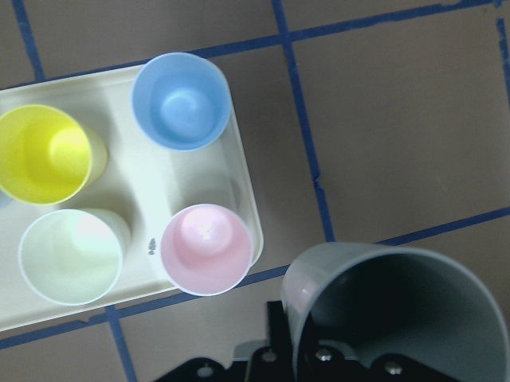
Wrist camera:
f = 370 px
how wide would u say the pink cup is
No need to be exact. Something like 8 centimeters.
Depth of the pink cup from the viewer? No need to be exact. About 36 centimeters.
